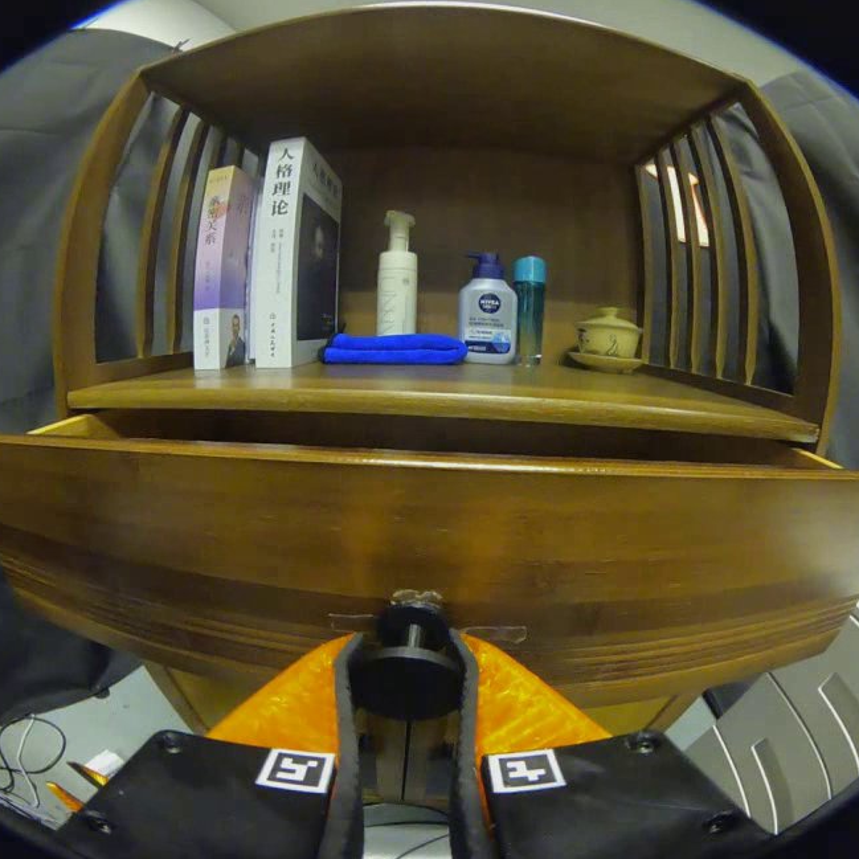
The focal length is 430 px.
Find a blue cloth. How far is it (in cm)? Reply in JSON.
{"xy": [396, 348], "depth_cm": 39.1}
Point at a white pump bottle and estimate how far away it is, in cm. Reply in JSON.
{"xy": [396, 273], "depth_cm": 41.7}
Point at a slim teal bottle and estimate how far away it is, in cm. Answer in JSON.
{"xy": [526, 269], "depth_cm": 40.8}
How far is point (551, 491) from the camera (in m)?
0.141
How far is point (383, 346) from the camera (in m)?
0.390
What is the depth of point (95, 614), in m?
0.177
